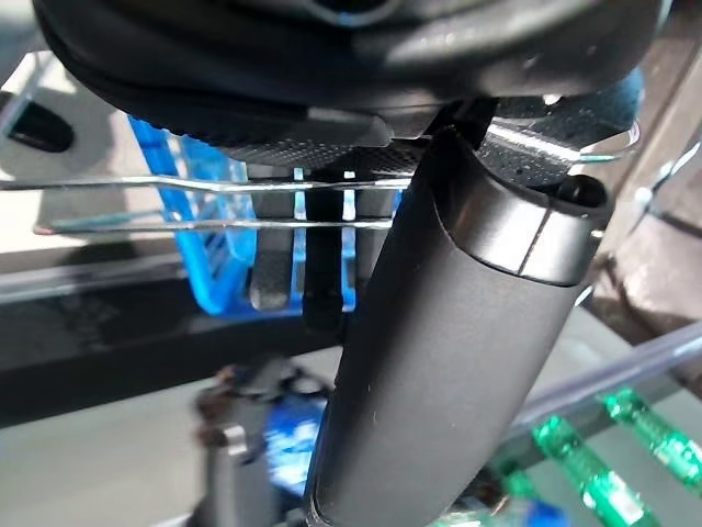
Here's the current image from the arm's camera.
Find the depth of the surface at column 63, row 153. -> The depth is 58.7 centimetres.
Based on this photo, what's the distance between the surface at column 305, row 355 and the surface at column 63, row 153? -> Somewhere around 61.7 centimetres.
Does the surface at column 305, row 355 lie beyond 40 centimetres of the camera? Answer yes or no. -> Yes.
